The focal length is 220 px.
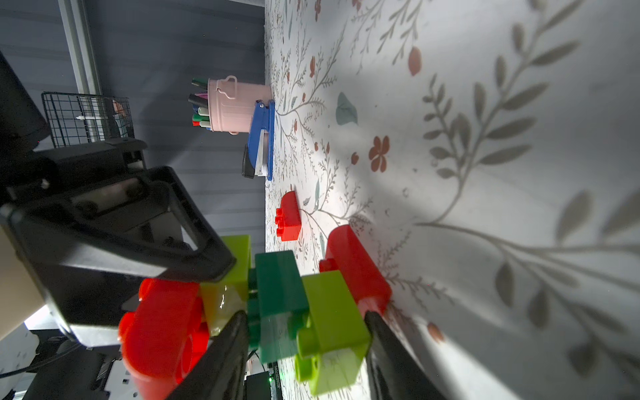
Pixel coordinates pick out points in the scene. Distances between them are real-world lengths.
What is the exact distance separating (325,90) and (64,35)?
604mm

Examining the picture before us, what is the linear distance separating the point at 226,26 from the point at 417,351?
0.628 metres

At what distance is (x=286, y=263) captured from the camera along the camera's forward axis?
106mm

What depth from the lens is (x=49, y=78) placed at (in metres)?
0.447

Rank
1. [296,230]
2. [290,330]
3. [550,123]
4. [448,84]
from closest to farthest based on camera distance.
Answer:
[550,123], [448,84], [290,330], [296,230]

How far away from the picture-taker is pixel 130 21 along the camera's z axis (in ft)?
1.505

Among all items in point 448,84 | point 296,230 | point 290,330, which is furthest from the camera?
point 296,230

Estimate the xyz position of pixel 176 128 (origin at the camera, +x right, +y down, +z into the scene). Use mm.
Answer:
(-320, -152, 540)

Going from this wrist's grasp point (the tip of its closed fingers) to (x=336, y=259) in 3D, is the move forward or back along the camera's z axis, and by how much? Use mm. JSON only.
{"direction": "forward", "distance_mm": 19}

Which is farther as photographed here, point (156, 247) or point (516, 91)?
point (156, 247)

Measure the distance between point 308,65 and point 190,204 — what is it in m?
0.145

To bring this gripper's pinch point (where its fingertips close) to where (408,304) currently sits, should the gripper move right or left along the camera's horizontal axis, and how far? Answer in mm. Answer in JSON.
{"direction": "right", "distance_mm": 37}

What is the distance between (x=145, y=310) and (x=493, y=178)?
118mm

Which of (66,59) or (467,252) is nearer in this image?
(467,252)

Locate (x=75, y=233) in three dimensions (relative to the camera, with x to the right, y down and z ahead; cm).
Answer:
(-9.9, 1.5, 9.4)

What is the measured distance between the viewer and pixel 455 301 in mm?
66

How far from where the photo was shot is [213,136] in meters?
0.567

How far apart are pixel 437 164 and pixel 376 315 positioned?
58 millimetres

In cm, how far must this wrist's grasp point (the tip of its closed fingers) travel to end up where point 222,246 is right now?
5.1

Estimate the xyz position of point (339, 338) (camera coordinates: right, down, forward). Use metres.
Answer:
(0.010, 0.046, 0.079)

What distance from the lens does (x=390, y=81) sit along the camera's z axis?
0.090 meters

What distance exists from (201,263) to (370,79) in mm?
108

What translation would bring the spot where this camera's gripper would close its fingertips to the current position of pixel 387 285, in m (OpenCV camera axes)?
(0.032, -0.015, 0.001)

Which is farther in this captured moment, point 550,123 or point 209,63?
point 209,63

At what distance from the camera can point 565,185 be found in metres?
0.043

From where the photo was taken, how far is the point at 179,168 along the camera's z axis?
569 millimetres

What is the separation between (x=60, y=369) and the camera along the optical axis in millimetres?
270
